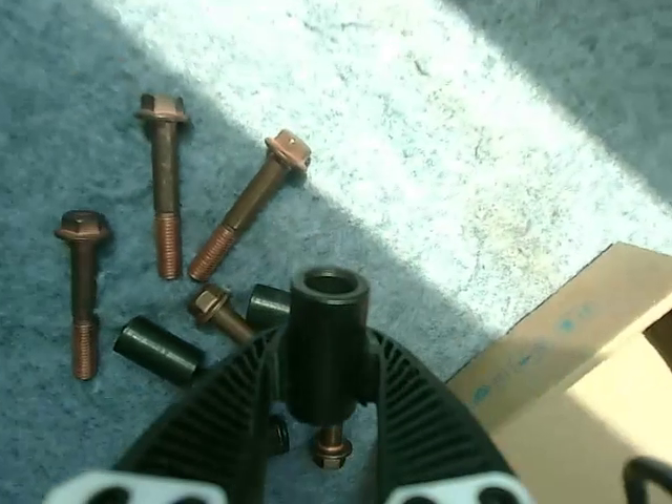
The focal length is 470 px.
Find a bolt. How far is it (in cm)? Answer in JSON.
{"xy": [288, 154], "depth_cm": 18.7}
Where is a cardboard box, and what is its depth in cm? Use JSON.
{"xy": [591, 414], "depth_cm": 23.5}
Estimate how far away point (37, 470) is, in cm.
22.7
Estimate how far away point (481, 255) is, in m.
0.217
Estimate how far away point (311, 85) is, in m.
0.197
